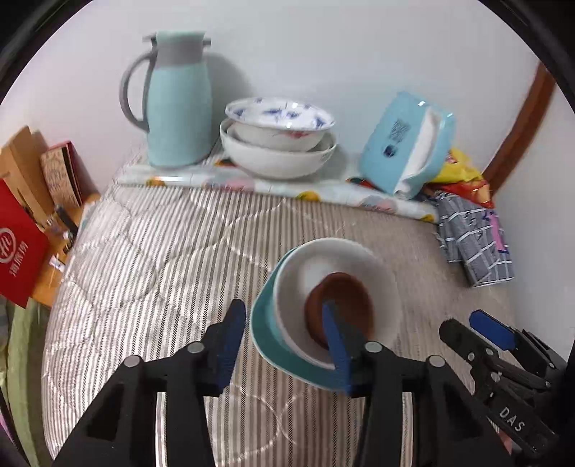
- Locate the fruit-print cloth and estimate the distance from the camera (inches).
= <272, 185>, 12.5 inches
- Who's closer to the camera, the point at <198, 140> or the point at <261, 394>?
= point at <261, 394>
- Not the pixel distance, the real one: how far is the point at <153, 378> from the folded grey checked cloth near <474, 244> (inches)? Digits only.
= 17.6
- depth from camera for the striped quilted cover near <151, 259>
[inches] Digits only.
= 9.6
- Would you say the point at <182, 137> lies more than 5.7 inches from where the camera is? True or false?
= true
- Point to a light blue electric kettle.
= <181, 114>
